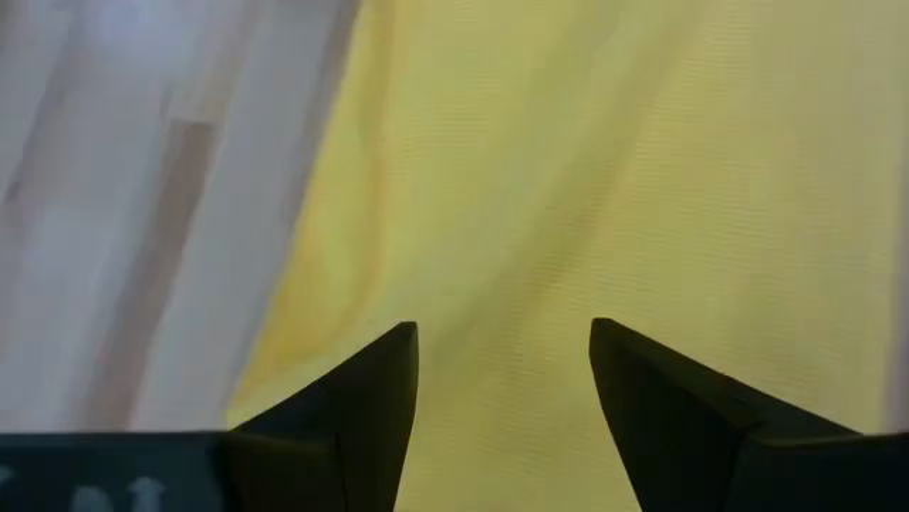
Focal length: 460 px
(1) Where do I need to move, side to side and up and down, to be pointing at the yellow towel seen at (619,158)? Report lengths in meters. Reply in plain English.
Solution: About 0.045 m right and 0.035 m up.
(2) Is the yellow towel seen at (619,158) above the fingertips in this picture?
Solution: Yes.
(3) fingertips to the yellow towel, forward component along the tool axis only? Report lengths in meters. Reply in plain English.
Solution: Still 0.063 m.
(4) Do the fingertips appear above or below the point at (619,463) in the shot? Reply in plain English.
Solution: The fingertips appear above the point at (619,463) in the shot.
